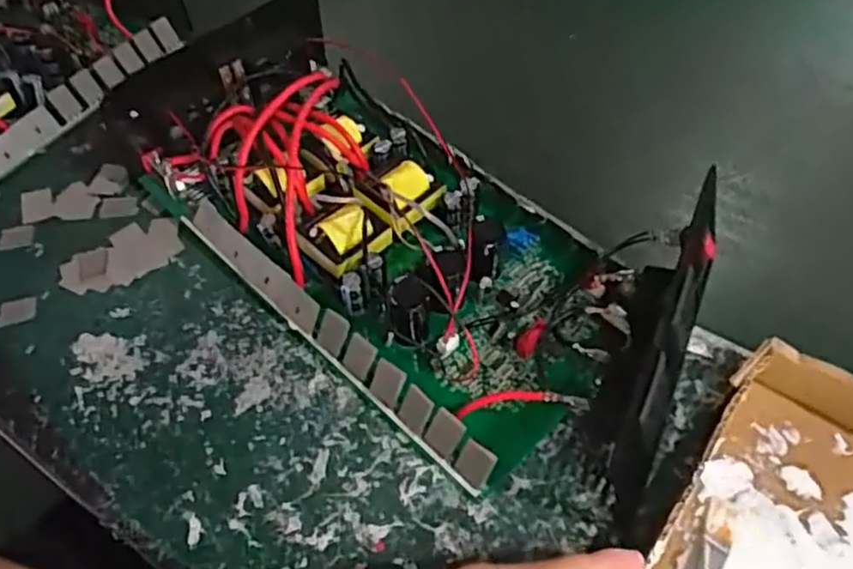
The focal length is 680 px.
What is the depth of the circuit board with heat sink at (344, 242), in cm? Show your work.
Edges: (239, 97), (577, 410)
Actual span ~ 29.7 cm
Span in the image = sqrt((577 - 239)**2 + (410 - 97)**2) = 461 px
Depth = focal length * actual span / span in the image = 680 * 29.7 / 461 = 43.8 cm
